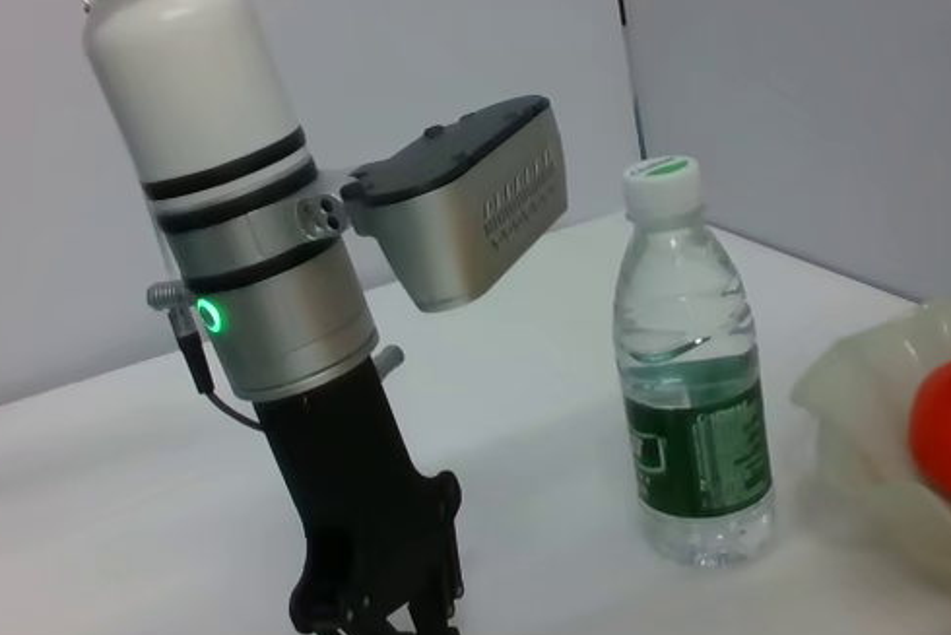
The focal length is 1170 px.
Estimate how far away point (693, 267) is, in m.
0.475
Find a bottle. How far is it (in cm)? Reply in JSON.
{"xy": [693, 404], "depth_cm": 48.2}
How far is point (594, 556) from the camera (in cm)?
54.1
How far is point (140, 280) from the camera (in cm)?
88.6
